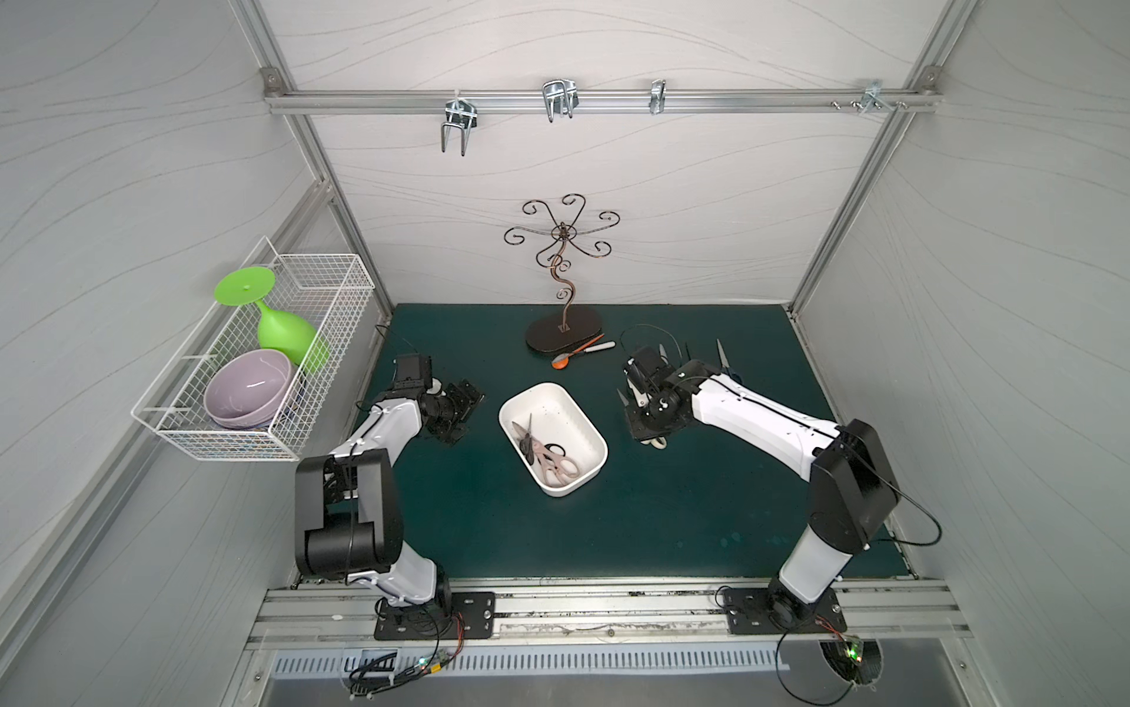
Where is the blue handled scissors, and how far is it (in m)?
(724, 362), 1.115 m
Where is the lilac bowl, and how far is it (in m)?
(247, 387), 0.628 m
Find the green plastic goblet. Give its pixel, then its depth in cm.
(293, 335), 64.2 cm
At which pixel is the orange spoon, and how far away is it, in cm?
(559, 362), 111.3 cm
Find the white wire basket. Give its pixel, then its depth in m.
(253, 375), 0.624 m
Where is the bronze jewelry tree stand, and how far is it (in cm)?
(570, 330), 116.5 cm
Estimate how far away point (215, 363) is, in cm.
63.4
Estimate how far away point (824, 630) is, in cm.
73.7
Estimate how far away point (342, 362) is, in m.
0.718
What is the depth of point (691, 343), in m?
1.159
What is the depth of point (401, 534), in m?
0.504
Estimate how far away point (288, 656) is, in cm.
72.0
